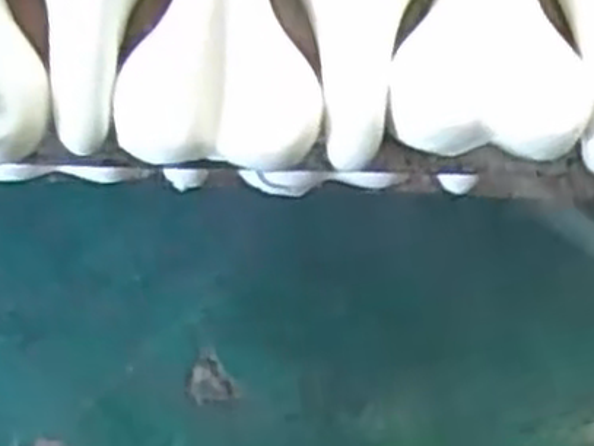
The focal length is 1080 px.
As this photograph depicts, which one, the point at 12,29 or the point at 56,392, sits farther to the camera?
the point at 56,392

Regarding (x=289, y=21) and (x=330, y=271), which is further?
(x=330, y=271)

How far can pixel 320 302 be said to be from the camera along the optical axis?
3.845ft

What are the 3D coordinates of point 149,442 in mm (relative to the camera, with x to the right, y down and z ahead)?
(-158, 235, 1141)

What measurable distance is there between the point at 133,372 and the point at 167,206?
0.598ft

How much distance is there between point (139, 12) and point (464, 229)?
45.8 cm

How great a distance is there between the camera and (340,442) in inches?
46.51

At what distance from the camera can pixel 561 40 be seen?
91.9cm

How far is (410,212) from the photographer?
3.832 ft

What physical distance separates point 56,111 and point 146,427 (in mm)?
424

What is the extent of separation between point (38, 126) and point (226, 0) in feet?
0.58

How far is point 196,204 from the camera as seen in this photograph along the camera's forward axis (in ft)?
3.75

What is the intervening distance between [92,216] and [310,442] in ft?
1.11

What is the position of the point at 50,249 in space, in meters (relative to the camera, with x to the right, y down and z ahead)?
(-0.264, 0.029, 1.137)

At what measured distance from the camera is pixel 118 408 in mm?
1141

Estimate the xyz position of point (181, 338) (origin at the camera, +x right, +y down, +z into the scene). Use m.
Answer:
(-0.124, 0.125, 1.154)

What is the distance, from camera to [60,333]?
113.7 centimetres

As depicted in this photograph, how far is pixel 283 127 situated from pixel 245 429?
0.41 meters

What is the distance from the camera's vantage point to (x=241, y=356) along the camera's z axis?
1.16 metres

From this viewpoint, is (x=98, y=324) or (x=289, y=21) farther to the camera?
(x=98, y=324)

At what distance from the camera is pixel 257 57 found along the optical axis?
85.9cm
